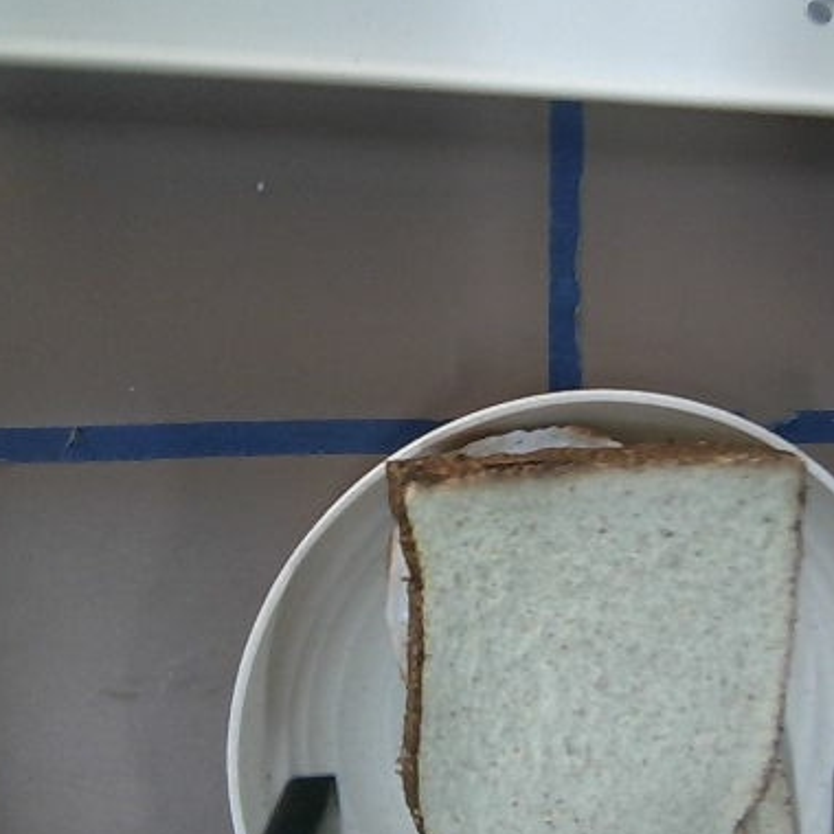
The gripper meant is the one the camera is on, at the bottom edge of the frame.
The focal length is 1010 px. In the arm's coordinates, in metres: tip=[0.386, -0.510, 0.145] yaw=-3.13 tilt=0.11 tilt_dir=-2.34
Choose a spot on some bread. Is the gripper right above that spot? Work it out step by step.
Bread: at (591, 688)
Where the gripper would land: (528, 676)
Offset right in the image ≈ 0.016 m
Offset up in the image ≈ -0.004 m
Image right, in the arm's axes = (cos(yaw), sin(yaw)) = (cos(-3.13), sin(-3.13)) = (-1.000, -0.012)
Image up, in the arm's axes = (-sin(yaw), cos(yaw)) = (0.012, -1.000)
Move = offset right * image right + offset up * image up = 0.016 * (-1.000, -0.012) + (-0.004) * (0.012, -1.000) = (-0.016, 0.004) m
Target = tip + move = (0.386, -0.510) + (-0.016, 0.004) = (0.370, -0.506) m
Length of the move = sqrt((-0.016)^2 + 0.004^2) = 0.016 m
Lined up (within 0.02 m)? 0.016 < 0.02, so yes
